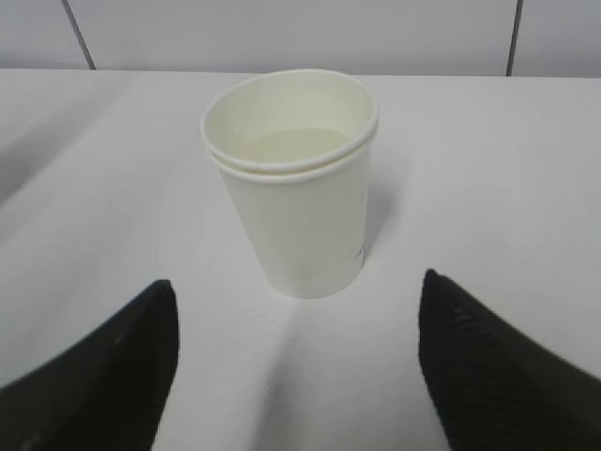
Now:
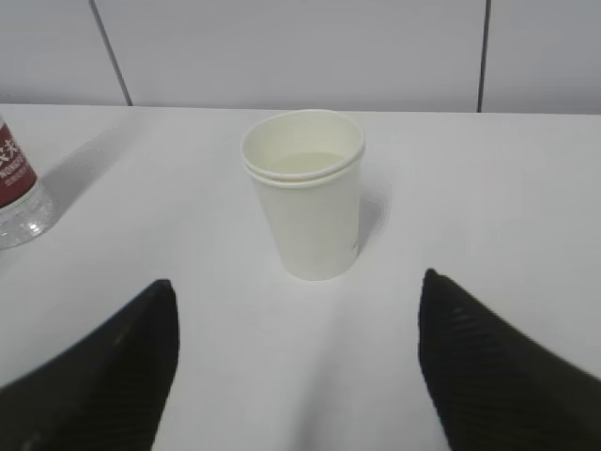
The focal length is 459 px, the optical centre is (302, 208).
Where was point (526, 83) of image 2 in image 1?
[568, 41]
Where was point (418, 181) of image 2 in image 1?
[438, 164]
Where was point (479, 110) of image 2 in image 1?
[509, 73]
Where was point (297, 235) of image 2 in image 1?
[284, 244]
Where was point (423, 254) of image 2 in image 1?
[450, 263]
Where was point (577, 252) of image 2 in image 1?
out of view
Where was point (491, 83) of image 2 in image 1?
[525, 41]
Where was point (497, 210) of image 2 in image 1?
[543, 204]
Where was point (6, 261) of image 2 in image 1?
out of view
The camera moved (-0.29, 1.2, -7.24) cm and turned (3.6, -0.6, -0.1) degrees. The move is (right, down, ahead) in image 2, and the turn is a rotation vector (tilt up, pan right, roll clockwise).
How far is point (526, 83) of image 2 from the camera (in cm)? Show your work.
Same point in image 1: (568, 41)
Lens distortion: small
Without the rotation = (568, 41) rotated by (-3.6, 0.6, 0.1) degrees = (569, 73)
Disparity in x = 569 - 526 = 43 px
Pixels from centre = 569 - 302 = 267 px
Depth = (focal length * move right - pixels from centre * move ahead) / disparity = (459 * (-0.29) - 267 * (-7.24)) / 43 = (-133.11 - (-1933.08)) / 43 = 1799.97 / 43 = 41.9 cm
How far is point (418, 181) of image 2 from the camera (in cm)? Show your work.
Same point in image 1: (438, 164)
Lens distortion: small
Without the rotation = (438, 164) rotated by (-3.6, 0.6, 0.1) degrees = (443, 193)
Disparity in x = 443 - 418 = 25 px
Pixels from centre = 443 - 302 = 141 px
Depth = (focal length * move right - pixels from centre * move ahead) / disparity = (459 * (-0.29) - 141 * (-7.24)) / 25 = (-133.11 - (-1020.84)) / 25 = 887.73 / 25 = 35.5 cm
